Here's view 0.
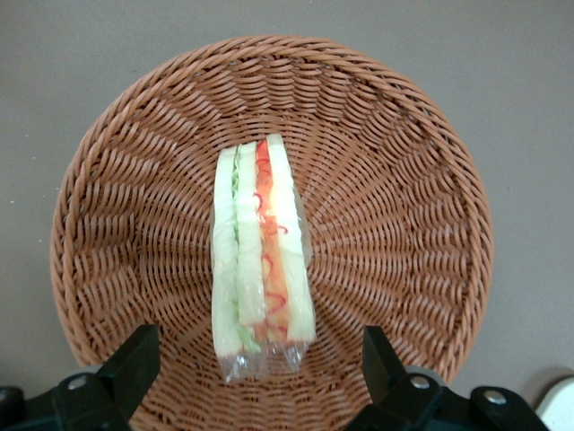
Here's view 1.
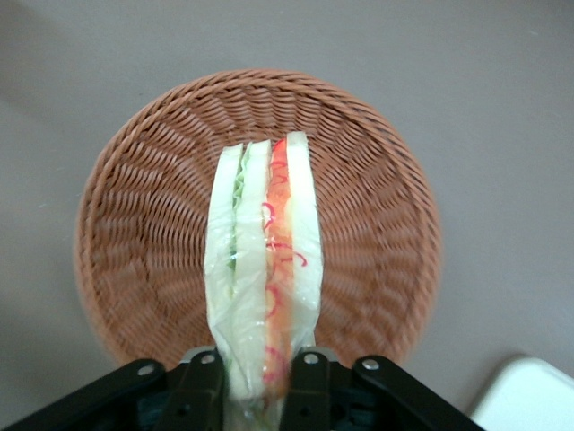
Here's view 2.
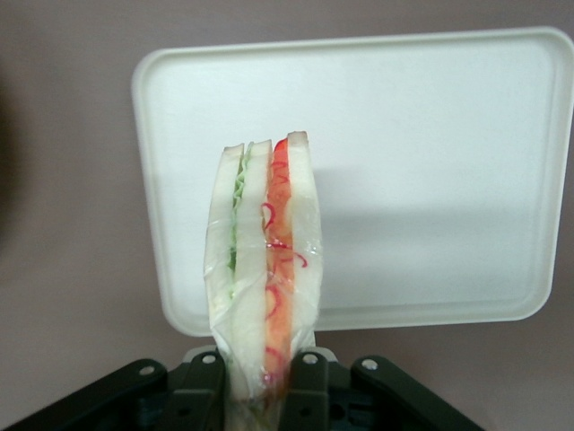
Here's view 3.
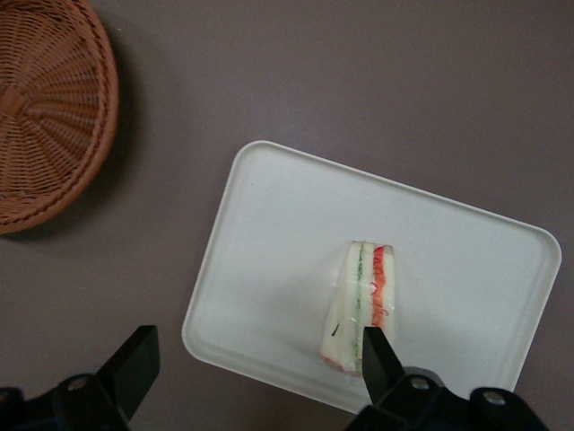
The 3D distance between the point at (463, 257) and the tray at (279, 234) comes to 211mm.
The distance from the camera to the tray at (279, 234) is 402mm.
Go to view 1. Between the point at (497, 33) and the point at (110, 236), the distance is 392mm.
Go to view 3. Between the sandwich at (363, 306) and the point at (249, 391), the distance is 178mm.
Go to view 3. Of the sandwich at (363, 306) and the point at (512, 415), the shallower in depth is the point at (512, 415).
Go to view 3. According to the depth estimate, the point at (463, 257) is 391mm from the camera.
